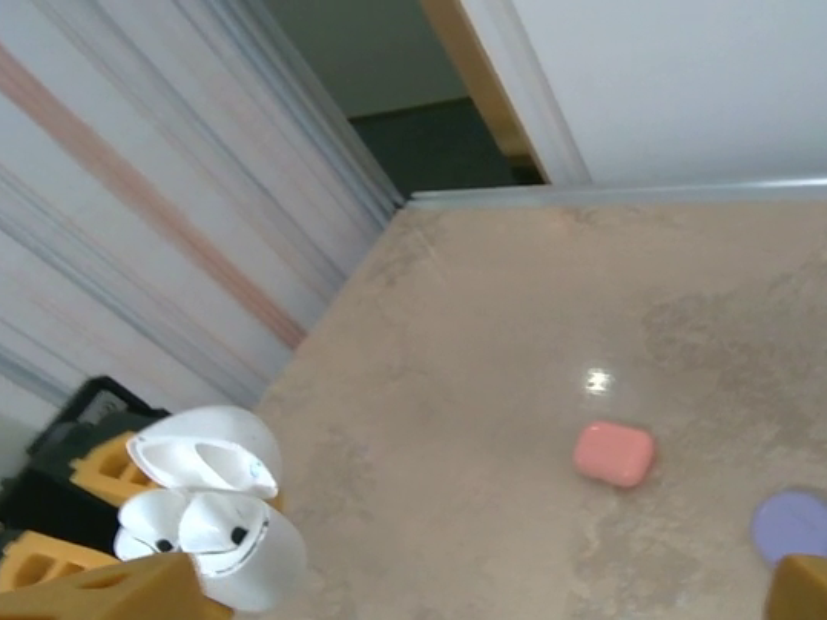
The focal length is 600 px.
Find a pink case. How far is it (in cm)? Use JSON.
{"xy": [614, 455], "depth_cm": 44.5}
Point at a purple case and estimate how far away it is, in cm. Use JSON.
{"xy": [797, 525], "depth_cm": 35.7}
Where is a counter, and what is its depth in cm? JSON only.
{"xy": [453, 384], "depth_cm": 60.5}
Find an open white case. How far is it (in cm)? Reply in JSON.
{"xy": [207, 530], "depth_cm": 13.3}
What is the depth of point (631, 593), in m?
0.399
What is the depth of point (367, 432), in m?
0.623
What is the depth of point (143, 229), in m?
0.689
